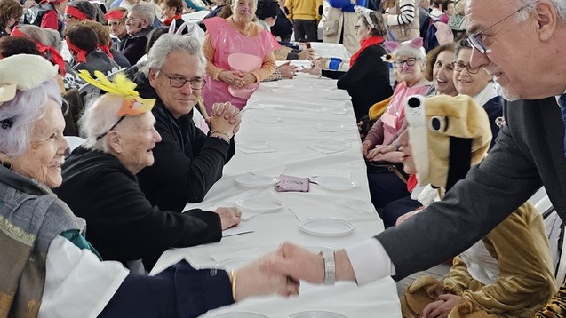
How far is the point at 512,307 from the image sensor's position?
231cm

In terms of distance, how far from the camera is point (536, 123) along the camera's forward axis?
1.75 meters

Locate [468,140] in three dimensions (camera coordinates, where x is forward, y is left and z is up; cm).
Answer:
(262, -65, 6)

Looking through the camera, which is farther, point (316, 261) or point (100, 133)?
point (100, 133)

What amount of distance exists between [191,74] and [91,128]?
2.79 feet

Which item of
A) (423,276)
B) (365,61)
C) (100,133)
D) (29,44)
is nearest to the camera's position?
(100,133)

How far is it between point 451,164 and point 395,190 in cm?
155

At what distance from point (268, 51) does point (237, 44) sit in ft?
1.05

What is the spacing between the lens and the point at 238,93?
528 cm

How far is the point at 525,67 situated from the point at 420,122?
40.7 inches

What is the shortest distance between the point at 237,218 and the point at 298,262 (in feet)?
2.46

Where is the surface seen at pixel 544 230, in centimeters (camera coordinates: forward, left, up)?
(240, -84, -23)

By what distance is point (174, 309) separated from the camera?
1631 millimetres

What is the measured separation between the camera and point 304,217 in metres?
2.56

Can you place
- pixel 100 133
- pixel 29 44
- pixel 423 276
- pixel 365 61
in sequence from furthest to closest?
pixel 365 61, pixel 29 44, pixel 423 276, pixel 100 133

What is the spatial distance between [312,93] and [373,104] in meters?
0.47

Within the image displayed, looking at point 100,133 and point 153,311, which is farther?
point 100,133

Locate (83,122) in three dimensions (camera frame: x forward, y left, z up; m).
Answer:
(2.45, 0.64, 0.12)

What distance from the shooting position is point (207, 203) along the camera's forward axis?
9.00ft

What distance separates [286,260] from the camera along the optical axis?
172cm

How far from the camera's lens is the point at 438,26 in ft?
27.7

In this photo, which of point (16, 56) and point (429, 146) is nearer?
point (16, 56)

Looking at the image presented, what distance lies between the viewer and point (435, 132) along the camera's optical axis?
2.61m
